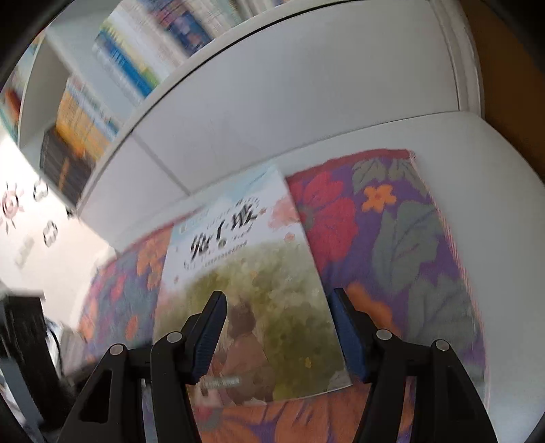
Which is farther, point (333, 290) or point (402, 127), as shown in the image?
point (402, 127)

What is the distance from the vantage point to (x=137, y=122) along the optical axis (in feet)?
0.829

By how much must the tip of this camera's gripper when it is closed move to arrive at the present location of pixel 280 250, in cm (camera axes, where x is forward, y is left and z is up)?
(3.2, -0.3, 3.0)

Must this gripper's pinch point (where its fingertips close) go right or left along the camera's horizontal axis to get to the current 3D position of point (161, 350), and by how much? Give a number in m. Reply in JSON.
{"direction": "left", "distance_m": 0.044}

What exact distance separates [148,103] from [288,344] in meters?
0.357

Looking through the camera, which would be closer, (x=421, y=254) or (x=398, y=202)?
(x=421, y=254)

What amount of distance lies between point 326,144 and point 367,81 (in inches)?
4.13

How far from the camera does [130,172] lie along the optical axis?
342mm

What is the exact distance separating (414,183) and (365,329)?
5.17 inches

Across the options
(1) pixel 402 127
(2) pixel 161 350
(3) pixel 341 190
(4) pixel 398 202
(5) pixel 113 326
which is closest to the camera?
(2) pixel 161 350

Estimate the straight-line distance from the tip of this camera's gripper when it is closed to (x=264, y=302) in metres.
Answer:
0.016

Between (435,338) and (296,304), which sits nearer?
(435,338)

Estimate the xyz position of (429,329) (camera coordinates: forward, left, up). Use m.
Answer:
(0.081, -0.081, -0.046)

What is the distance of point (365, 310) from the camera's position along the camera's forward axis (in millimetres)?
106

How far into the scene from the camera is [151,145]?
0.957ft

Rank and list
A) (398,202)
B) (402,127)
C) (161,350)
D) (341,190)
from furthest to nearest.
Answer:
1. (402,127)
2. (341,190)
3. (398,202)
4. (161,350)

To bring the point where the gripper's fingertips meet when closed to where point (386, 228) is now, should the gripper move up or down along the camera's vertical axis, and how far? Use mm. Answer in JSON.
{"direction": "up", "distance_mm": 45}

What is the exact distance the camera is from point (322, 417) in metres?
0.080

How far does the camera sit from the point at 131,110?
258 millimetres

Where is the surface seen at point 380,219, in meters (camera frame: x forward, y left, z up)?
(0.134, -0.075, 0.015)

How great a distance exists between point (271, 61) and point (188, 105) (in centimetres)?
13.1

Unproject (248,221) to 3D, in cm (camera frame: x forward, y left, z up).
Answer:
(20.4, 2.6, 1.9)

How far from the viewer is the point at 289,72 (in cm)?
19.2

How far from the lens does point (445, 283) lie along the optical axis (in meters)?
0.090

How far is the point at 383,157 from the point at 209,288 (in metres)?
0.203

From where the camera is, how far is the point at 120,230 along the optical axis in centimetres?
51.4

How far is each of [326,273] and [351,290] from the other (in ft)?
0.071
